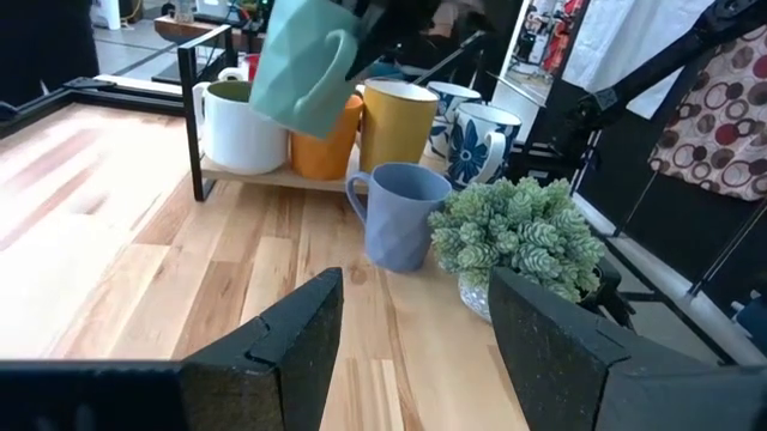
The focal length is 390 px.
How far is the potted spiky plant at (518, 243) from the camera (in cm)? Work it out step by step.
Actual size ≈ 13.6 cm
Edge pixels: (437, 260), (589, 230)
Size in pixels = √((589 - 437)² + (260 - 230)²) = 155 px
Distance from the camera = focal length × actual size / size in pixels = 390 × 13.6 / 155 = 34.2 cm
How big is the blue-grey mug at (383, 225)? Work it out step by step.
Actual size ≈ 11.9 cm
Edge pixels: (371, 259), (407, 163)
Size in pixels = √((407 - 371)² + (259 - 163)²) = 103 px
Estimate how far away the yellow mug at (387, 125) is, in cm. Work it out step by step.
Actual size ≈ 8.4 cm
Edge pixels: (363, 124), (431, 129)
Size in pixels = √((431 - 363)² + (129 - 124)²) = 68 px
Distance from the camera = focal length × actual size / size in pixels = 390 × 8.4 / 68 = 48.2 cm
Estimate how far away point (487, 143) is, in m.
0.477
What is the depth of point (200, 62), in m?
0.441
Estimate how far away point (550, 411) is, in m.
0.076
